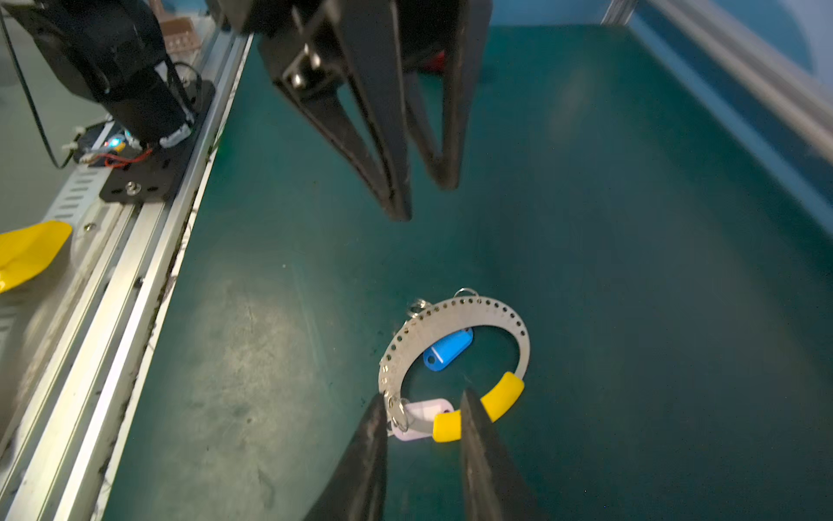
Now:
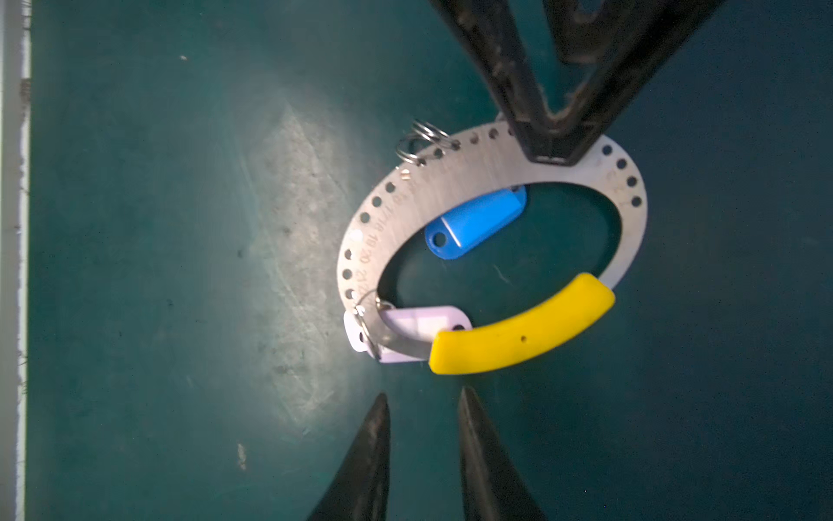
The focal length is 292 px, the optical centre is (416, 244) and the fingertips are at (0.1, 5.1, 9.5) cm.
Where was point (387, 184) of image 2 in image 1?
[404, 329]
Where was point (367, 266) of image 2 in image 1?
[395, 375]
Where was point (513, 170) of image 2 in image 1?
[465, 320]
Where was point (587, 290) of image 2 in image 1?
[510, 381]
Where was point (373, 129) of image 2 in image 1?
[391, 305]
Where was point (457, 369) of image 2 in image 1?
[450, 436]
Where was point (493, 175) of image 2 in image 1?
[456, 323]
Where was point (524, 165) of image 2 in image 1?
[470, 317]
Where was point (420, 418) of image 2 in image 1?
[429, 484]
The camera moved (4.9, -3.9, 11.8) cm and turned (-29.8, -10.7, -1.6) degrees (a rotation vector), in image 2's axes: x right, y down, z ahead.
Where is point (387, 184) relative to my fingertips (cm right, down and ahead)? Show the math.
Match in image 1: (404, 329)
Lens distortion: small
Without the rotation = (404, 329) rotated by (29.8, 10.7, 1.6) degrees = (460, 174)
Disparity in x = 460 − 387 = 73 px
Pixels from centre = 460 − 416 = 44 px
Depth = (focal length × move right − pixels from centre × move ahead) ÷ disparity = (292 × 4.9 − 44 × 11.8) ÷ 73 = (1430.8 − 519.2) ÷ 73 = 911.6 ÷ 73 = 12.5 cm
Right of the camera ≈ -1.3 cm
Down from the camera ≈ -2.4 cm
From the fingertips = (right, down, depth) − fingertips = (-1.3, -2.4, 12.5) − (0.1, 5.1, 9.5) = (-1.4, -7.5, 3.0) cm
Is that point where the fingertips would close? no
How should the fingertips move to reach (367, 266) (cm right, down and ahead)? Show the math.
Match in image 1: (395, 375)
Lens distortion: small
Without the rotation = (395, 375) rotated by (29.8, 10.7, 1.6) degrees = (449, 215)
Disparity in x = 449 − 367 = 82 px
Pixels from centre = 449 − 416 = 33 px
Depth = (focal length × move right − pixels from centre × move ahead) ÷ disparity = (292 × 4.9 − 33 × 11.8) ÷ 82 = (1430.8 − 389.4) ÷ 82 = 1041.4 ÷ 82 = 12.7 cm
Right of the camera = (x − centre x) × depth ÷ focal length = (367 − 416) × 12.7 ÷ 292 = -2.1 cm
Down from the camera = (y − centre y) × depth ÷ focal length = (266 − 244) × 12.7 ÷ 292 = 1.0 cm
From the fingertips = (right, down, depth) − fingertips = (-2.1, 1.0, 12.7) − (0.1, 5.1, 9.5) = (-2.2, -4.1, 3.2) cm
Is that point where the fingertips would close? no
